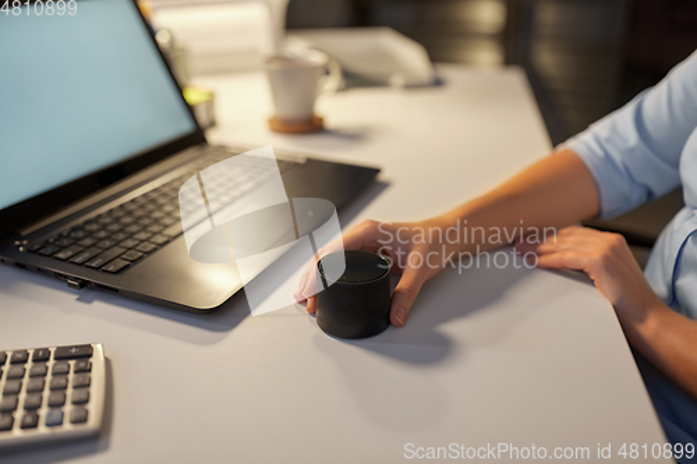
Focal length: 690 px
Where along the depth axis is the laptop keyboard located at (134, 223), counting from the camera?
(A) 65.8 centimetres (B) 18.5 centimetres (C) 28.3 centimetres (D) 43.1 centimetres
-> (A) 65.8 centimetres
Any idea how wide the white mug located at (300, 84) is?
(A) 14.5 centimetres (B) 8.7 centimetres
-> (B) 8.7 centimetres
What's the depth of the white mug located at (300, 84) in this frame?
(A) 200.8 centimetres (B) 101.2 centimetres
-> (B) 101.2 centimetres
